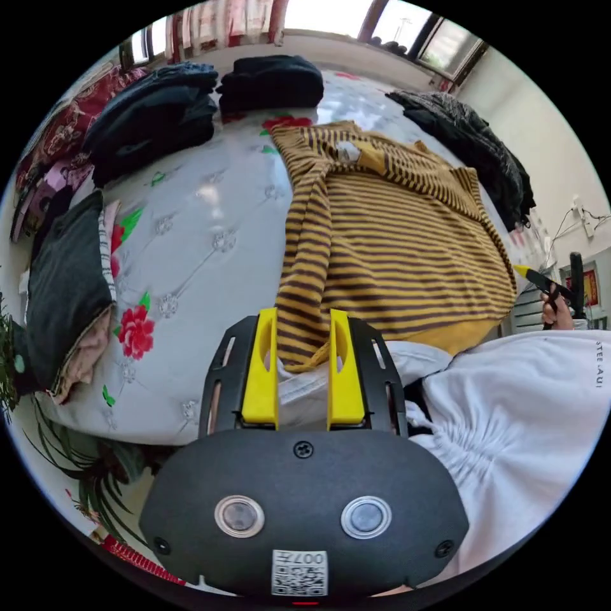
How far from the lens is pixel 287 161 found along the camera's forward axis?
27.2cm

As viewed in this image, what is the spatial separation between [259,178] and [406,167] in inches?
12.68

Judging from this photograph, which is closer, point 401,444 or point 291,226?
point 401,444

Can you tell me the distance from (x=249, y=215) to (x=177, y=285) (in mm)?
154

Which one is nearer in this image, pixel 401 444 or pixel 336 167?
pixel 401 444

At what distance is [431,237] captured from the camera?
0.945 ft

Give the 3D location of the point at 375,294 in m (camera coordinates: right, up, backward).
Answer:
(0.092, 0.023, -0.237)

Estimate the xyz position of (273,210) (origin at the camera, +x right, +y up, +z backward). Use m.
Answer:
(-0.056, 0.161, -0.257)

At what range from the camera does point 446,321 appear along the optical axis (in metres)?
0.253

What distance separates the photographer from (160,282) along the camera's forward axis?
214 millimetres

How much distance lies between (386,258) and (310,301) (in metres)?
0.152

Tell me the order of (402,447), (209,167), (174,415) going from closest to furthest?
(402,447) < (174,415) < (209,167)

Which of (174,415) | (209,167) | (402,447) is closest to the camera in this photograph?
(402,447)

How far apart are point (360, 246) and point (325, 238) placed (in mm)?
68

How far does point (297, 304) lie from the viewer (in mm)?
204

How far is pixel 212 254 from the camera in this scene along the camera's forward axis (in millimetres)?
233

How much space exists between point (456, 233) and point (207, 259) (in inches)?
19.81

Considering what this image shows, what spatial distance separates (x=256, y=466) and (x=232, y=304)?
0.695 ft

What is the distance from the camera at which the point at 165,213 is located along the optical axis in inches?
9.05

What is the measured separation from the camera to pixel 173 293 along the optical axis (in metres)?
0.216

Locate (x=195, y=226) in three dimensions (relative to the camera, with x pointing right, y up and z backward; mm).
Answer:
(-183, 135, -235)

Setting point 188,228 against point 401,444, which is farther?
point 188,228

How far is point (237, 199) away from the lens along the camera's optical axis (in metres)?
0.252
